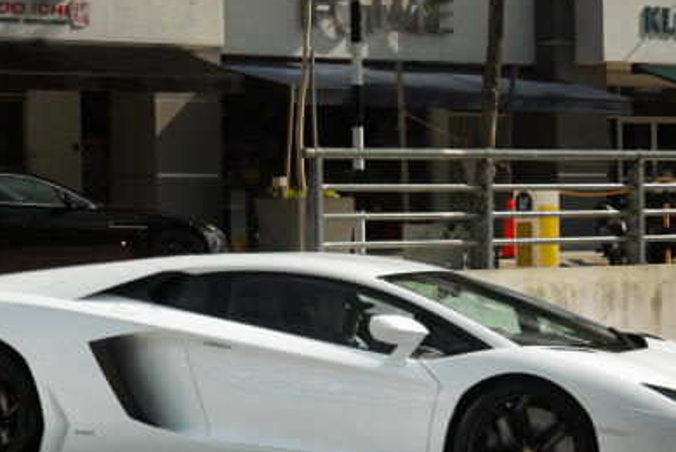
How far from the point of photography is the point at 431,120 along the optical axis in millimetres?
30474

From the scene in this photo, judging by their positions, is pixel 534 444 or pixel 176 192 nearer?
pixel 534 444

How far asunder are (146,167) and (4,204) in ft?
32.1

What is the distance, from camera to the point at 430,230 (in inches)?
562

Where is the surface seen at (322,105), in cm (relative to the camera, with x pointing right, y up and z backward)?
(-25, 191, -2657)

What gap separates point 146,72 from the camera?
2373 cm

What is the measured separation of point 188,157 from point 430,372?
64.2 feet

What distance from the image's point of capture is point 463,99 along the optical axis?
2663cm

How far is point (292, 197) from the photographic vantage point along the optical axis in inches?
745

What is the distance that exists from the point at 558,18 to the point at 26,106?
9.90 metres

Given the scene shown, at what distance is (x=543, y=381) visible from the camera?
736 cm

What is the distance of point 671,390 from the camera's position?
24.2ft

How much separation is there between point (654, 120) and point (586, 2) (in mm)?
4105

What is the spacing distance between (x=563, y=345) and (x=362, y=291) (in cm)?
98

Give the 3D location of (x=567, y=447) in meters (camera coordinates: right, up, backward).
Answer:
(1.01, -0.97, -7.31)

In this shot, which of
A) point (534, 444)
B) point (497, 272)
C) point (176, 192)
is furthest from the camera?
point (176, 192)

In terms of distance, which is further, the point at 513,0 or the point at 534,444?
the point at 513,0

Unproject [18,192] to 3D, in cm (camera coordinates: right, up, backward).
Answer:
(-328, 35, -1722)

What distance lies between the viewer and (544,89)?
2815cm

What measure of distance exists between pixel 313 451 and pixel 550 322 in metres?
1.46

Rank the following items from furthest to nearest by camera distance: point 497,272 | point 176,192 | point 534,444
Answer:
1. point 176,192
2. point 497,272
3. point 534,444

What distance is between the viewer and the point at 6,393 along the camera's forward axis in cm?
791
